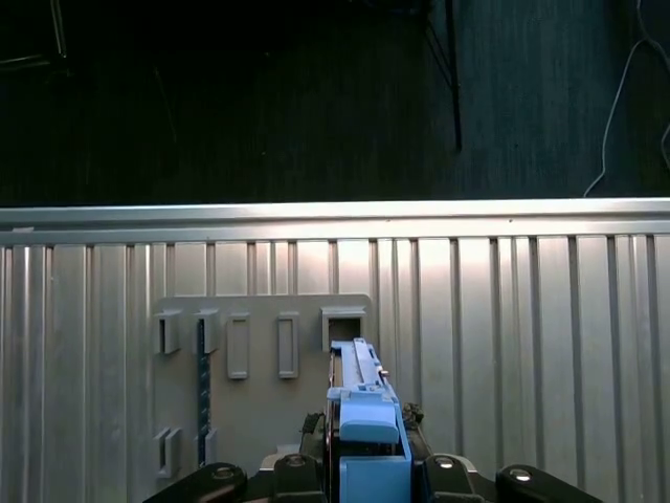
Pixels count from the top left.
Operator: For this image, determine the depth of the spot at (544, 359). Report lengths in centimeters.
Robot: I'd estimate 40.0 centimeters.
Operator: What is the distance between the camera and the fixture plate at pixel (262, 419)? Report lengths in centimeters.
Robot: 38.6 centimeters or so.
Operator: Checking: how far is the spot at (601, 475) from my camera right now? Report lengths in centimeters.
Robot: Approximately 39.8 centimeters.
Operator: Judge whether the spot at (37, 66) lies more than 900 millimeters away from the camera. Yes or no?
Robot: Yes
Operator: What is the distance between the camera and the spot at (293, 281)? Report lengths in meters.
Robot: I'd estimate 0.399 meters.
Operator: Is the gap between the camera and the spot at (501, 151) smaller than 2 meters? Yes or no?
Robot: Yes
